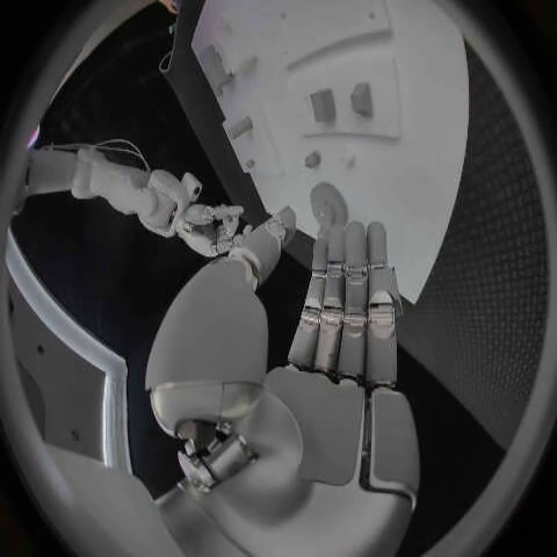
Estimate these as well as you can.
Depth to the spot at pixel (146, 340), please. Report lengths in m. It's 1.262 meters away.
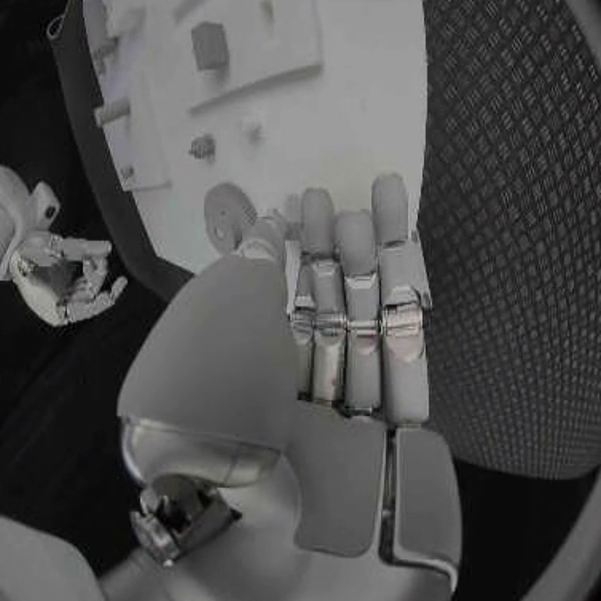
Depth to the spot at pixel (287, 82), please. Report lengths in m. It's 0.099 meters away.
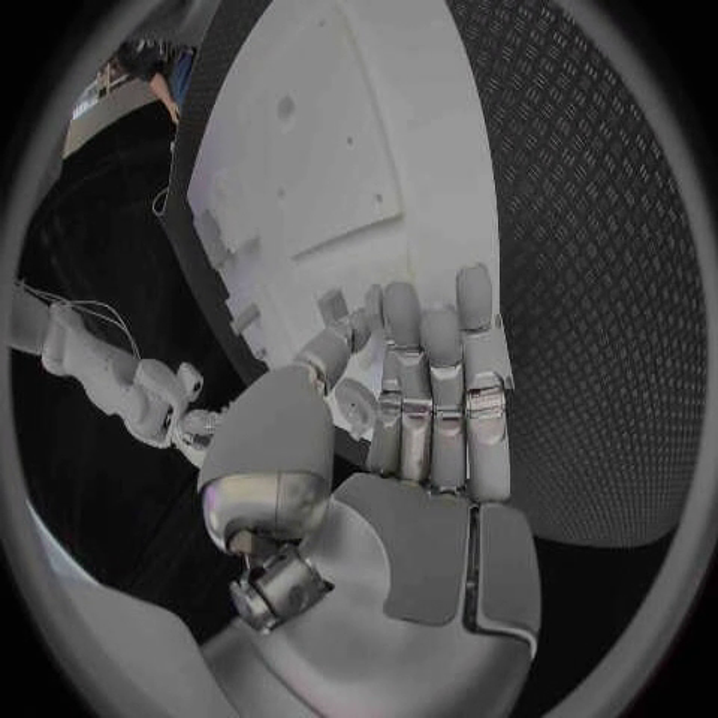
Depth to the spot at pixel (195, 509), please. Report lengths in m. It's 0.980 meters away.
